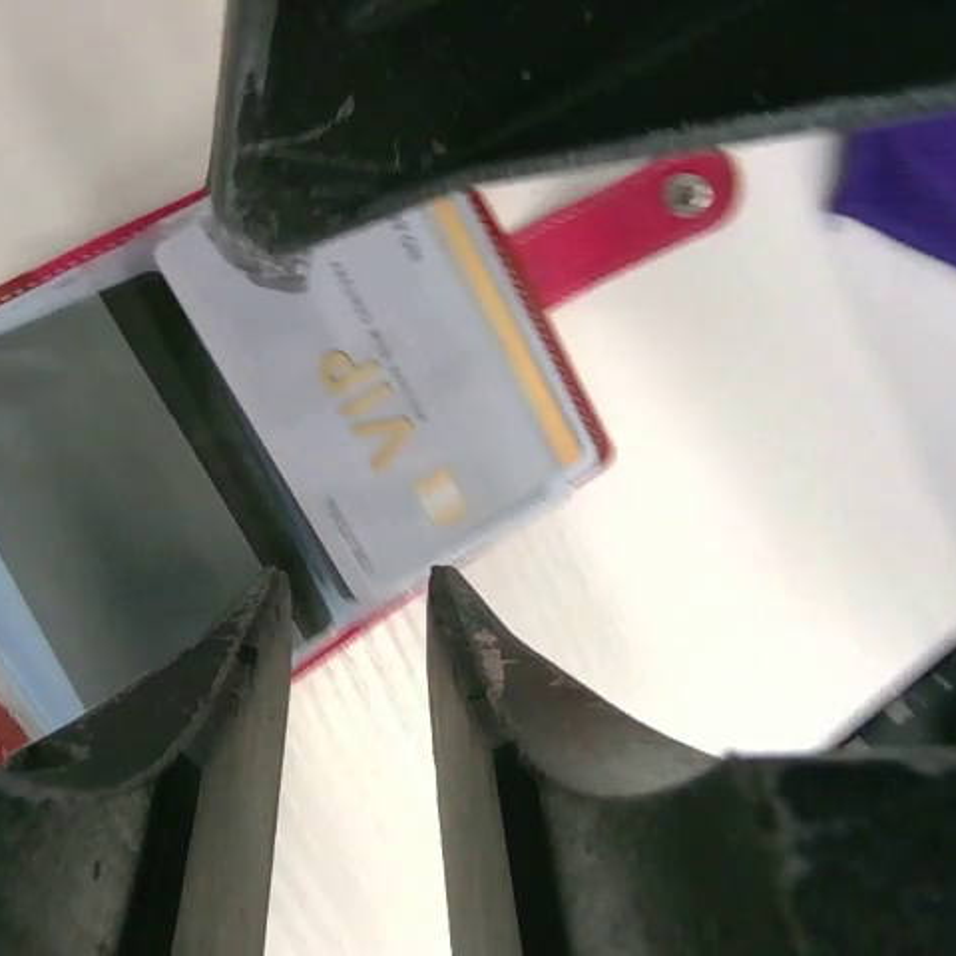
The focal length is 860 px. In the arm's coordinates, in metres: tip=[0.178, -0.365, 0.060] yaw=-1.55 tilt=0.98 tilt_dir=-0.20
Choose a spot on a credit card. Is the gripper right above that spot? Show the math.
Credit card: at (393, 377)
Going straight down, the gripper lands at: (291, 576)
Gap right in the picture ~ 0.018 m
Gap up in the picture ~ 0.043 m
Picture right, in the arm's axes = (cos(yaw), sin(yaw)) = (cos(-1.55), sin(-1.55)) = (0.021, -1.000)
Picture up, in the arm's axes = (-sin(yaw), cos(yaw)) = (1.000, 0.021)
Move = gap right * picture right + gap up * picture up = 0.018 * (0.021, -1.000) + 0.043 * (1.000, 0.021) = (0.043, -0.017) m
New position = tip + move = (0.178, -0.365) + (0.043, -0.017) = (0.221, -0.382) m
Length of the move = sqrt(0.043**2 + (-0.017)**2) = 0.046 m
Lined up (within 0.02 m)? 0.046 >= 0.02, so no
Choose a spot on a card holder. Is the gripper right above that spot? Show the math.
Card holder: at (626, 224)
Going straight down, the gripper lands at: (291, 576)
Gap right in the picture ~ 0.084 m
Gap up in the picture ~ 0.088 m
Picture right, in the arm's axes = (cos(yaw), sin(yaw)) = (cos(-1.55), sin(-1.55)) = (0.021, -1.000)
Picture up, in the arm's axes = (-sin(yaw), cos(yaw)) = (1.000, 0.021)
Move = gap right * picture right + gap up * picture up = 0.084 * (0.021, -1.000) + 0.088 * (1.000, 0.021) = (0.090, -0.082) m
New position = tip + move = (0.178, -0.365) + (0.090, -0.082) = (0.268, -0.447) m
Length of the move = sqrt(0.090**2 + (-0.082)**2) = 0.122 m
Lined up (within 0.02 m)? 0.122 >= 0.02, so no
